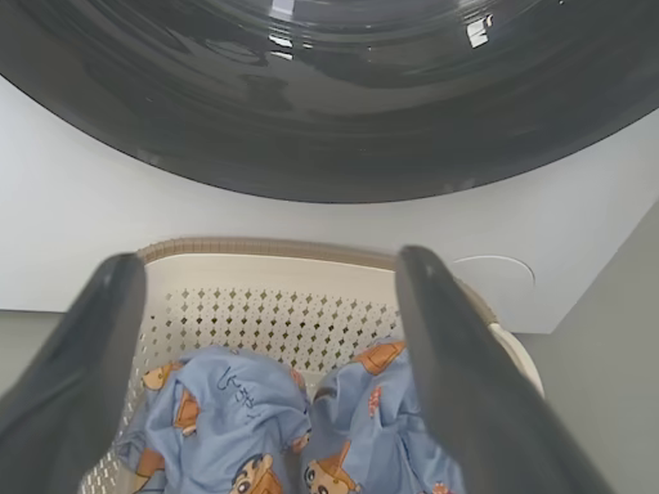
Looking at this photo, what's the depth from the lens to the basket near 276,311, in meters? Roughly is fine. 0.53 meters or so.
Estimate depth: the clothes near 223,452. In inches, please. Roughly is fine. Maybe 16 inches.
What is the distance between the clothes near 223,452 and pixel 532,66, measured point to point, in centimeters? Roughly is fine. Around 29 centimeters.
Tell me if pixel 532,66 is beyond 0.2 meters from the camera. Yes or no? Yes
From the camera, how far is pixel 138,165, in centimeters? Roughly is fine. Approximately 42 centimeters.
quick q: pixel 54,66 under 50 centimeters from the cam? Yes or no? Yes
